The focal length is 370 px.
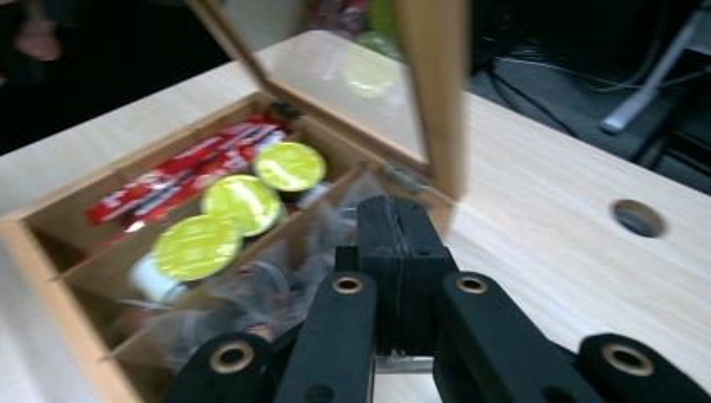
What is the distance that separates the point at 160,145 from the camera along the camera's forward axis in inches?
12.05

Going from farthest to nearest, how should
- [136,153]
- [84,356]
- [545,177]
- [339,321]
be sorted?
[545,177] → [136,153] → [84,356] → [339,321]

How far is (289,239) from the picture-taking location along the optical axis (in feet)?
0.863

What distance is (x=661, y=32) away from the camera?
1.605 m

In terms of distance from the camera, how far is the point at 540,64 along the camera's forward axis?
1917 millimetres

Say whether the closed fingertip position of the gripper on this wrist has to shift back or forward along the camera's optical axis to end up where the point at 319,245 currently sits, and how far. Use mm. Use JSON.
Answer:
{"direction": "forward", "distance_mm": 139}

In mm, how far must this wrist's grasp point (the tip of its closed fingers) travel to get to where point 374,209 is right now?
10

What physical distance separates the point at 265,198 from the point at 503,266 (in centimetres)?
21.3

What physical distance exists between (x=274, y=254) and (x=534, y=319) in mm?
211

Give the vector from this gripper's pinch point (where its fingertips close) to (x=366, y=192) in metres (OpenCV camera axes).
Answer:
(0.000, -0.013, 0.161)

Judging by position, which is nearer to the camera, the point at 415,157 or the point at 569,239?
the point at 415,157

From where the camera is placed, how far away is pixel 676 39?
1.527 m

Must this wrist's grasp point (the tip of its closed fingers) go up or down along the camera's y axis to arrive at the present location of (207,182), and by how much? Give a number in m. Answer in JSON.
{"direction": "up", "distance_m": 0.021}

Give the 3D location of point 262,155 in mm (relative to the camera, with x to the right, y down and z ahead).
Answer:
(-74, -37, 293)

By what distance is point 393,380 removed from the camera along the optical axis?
25.5cm

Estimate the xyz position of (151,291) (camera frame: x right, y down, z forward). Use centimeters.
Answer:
(-13.8, 6.1, 24.6)

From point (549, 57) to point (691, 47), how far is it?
0.589 m

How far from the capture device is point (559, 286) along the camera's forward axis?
309mm

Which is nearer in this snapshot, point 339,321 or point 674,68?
point 339,321

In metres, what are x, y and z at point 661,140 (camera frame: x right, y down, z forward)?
(0.784, -0.155, 0.925)

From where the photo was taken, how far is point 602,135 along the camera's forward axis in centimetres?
152.0

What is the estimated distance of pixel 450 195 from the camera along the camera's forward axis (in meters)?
0.264

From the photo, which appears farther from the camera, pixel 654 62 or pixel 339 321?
pixel 654 62

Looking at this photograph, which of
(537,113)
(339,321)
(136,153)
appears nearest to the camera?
(339,321)

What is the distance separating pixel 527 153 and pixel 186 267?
0.382 metres

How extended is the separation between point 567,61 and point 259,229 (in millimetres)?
2144

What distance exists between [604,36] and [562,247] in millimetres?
1651
